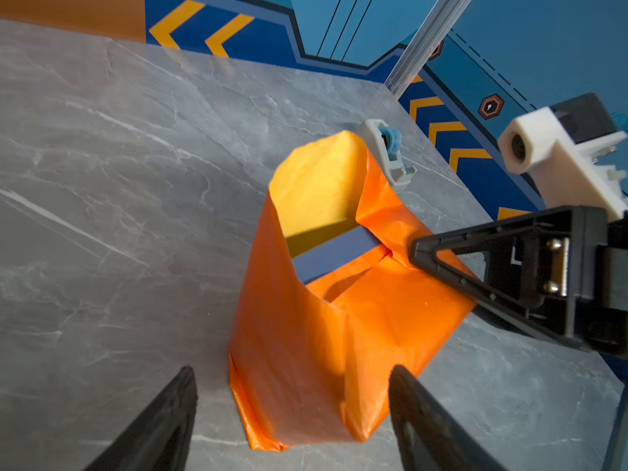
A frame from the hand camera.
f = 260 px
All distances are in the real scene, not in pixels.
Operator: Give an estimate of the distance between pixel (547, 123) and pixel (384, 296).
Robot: Looks like 15.3 centimetres.
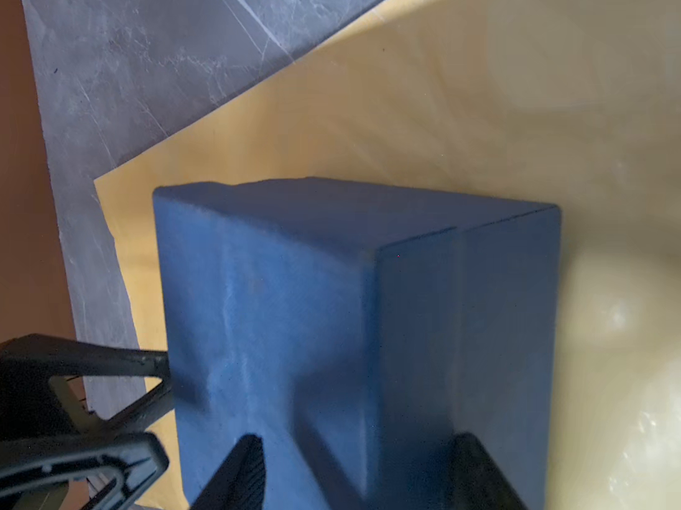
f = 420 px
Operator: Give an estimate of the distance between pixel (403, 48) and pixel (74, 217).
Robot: Looks like 48.3 centimetres.
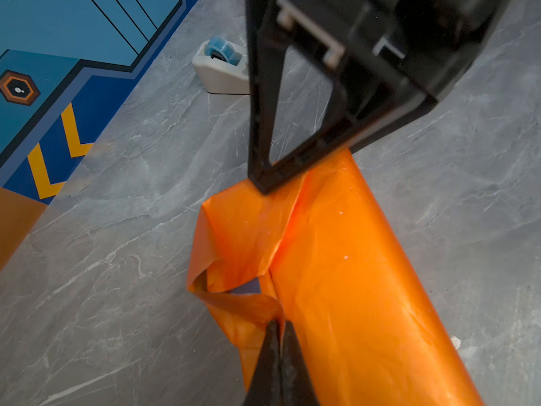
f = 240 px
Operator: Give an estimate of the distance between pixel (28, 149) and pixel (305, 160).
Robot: Looks like 51.6 centimetres.
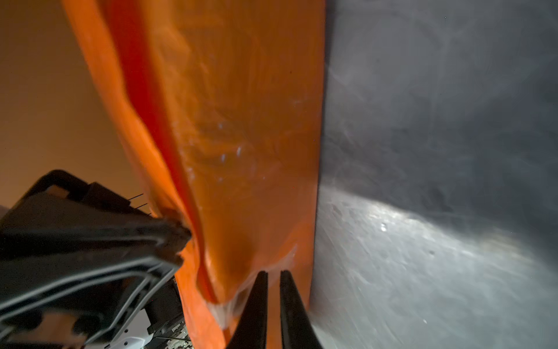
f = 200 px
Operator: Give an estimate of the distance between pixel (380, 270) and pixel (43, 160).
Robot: Looks like 73.2 centimetres.
